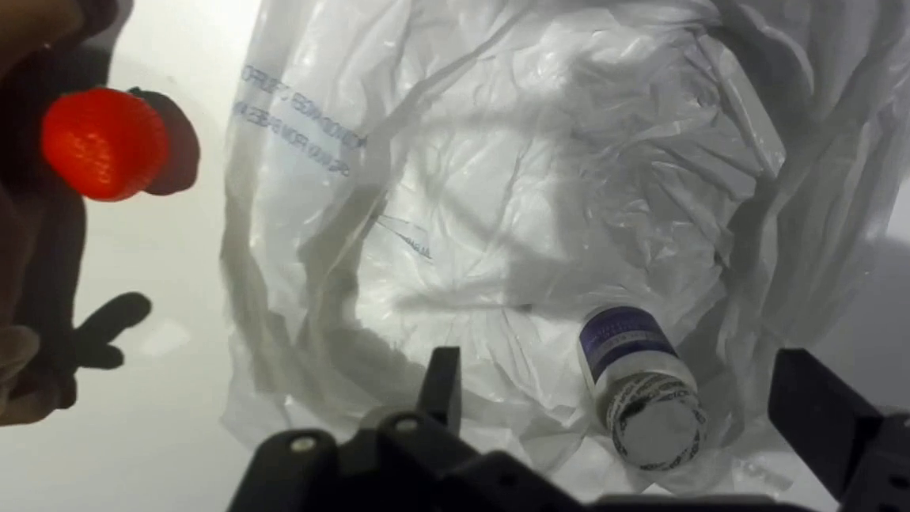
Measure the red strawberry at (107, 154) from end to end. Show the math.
Physical span ≈ 4.5 cm
Endpoints: (103, 88), (110, 201)
Span in the image = √((110 − 103)² + (201 − 88)²) = 113 px
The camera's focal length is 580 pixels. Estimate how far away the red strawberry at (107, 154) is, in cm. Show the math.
Distance from the camera = focal length × physical span / span in the image = 580 × 4.5 / 113 = 23.1 cm
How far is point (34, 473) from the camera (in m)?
0.345
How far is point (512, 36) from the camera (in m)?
0.246
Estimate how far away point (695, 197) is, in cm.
28.0
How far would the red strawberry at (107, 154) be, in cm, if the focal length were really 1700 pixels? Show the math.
Distance from the camera = focal length × physical span / span in the image = 1700 × 4.5 / 113 = 67.7 cm
